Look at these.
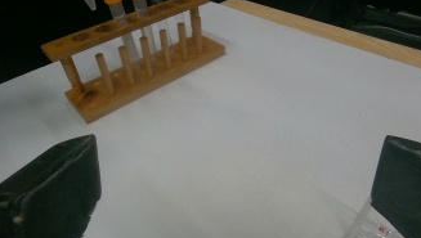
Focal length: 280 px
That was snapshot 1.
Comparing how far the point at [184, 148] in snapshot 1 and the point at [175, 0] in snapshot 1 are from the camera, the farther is the point at [175, 0] in snapshot 1.
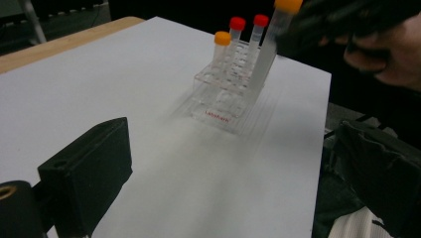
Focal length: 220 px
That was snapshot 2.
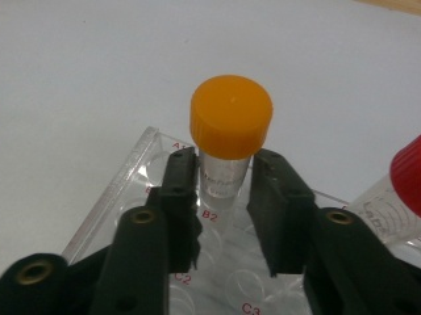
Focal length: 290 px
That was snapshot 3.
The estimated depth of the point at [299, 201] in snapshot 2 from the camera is 9.8 inches.
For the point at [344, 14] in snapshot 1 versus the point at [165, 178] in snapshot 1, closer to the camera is the point at [165, 178] in snapshot 1.
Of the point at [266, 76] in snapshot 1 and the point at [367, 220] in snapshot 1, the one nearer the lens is the point at [367, 220] in snapshot 1.
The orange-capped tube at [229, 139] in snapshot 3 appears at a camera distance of 2.3 inches.
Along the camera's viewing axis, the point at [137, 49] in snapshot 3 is 10.4 inches out.
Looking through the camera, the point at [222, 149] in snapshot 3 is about 2.5 inches away.
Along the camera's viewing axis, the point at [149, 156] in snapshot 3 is 8.0 inches out.
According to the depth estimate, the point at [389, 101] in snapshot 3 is 9.6 inches from the camera.
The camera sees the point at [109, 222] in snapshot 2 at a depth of 8.1 inches.
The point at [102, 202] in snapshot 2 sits 2.8 inches from the camera.
